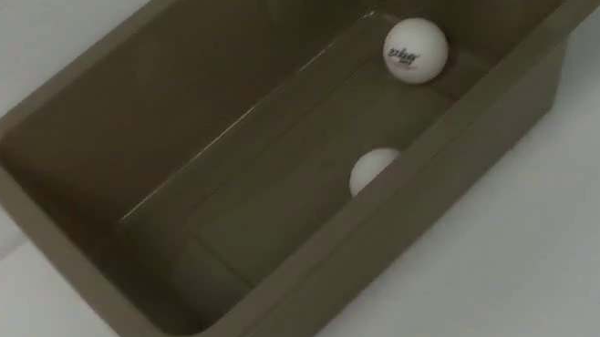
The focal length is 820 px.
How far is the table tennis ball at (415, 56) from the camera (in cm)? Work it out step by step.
Physical size ~ 3.9 cm
Edges: (415, 18), (415, 83)
Size in pixels = 83 - 18 = 65 px
Distance = focal length * physical size / size in pixels = 820 * 3.9 / 65 = 49.2 cm
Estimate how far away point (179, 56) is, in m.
0.492
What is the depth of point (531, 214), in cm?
46.0
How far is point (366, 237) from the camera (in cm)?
37.2
